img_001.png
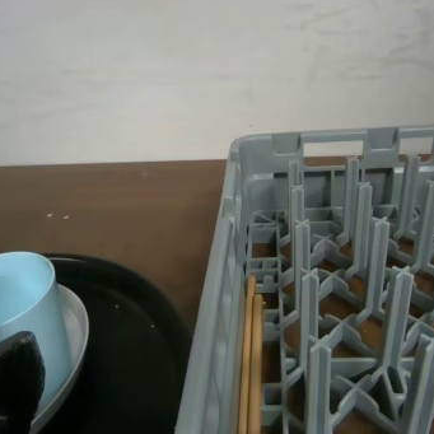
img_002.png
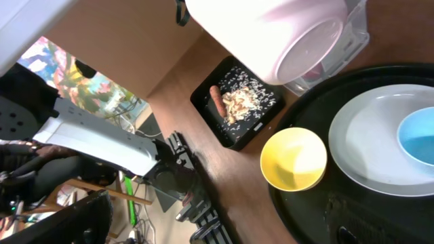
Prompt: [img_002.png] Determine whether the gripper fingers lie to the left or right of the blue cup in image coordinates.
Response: left

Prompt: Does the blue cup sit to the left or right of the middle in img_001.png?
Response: left

